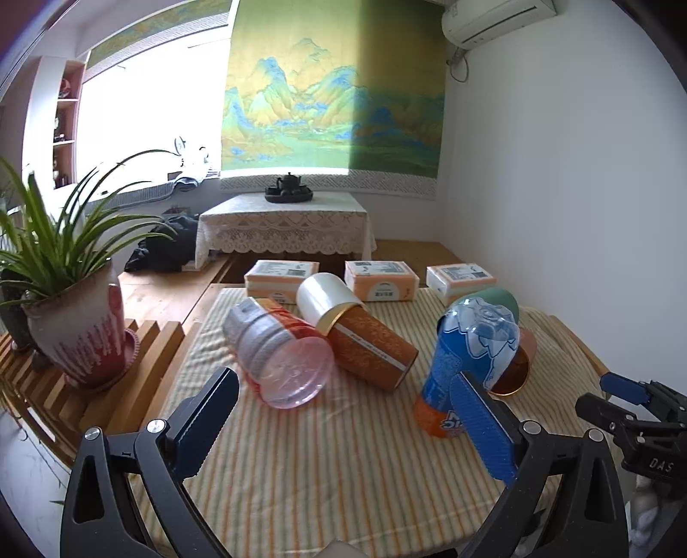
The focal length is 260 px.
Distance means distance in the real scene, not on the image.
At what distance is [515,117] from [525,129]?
0.10m

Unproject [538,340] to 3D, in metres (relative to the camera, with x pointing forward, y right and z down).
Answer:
(0.340, 0.314, 0.077)

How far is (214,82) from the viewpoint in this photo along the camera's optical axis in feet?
3.87

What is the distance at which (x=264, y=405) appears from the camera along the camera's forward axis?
0.24 metres

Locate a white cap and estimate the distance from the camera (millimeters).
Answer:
(326, 295), 300 millimeters

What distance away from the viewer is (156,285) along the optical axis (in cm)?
103.2

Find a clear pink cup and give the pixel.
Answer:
(284, 356)

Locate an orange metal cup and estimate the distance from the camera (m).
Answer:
[513,378], 0.261 m

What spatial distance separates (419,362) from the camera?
1.011 ft

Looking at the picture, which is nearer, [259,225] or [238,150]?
[259,225]

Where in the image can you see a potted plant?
(82, 335)

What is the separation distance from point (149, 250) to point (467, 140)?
1966 mm

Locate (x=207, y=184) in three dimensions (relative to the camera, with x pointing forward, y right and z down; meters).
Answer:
(1.460, -0.901, -0.705)

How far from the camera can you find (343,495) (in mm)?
162

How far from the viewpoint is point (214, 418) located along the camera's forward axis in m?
0.08

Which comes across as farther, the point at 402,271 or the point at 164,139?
the point at 164,139

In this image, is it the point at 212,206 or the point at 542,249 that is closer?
the point at 542,249

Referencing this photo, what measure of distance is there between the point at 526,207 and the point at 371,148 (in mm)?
1000

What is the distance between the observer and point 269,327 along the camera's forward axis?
219mm

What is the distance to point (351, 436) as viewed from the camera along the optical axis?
213 mm

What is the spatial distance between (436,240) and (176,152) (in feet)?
7.46
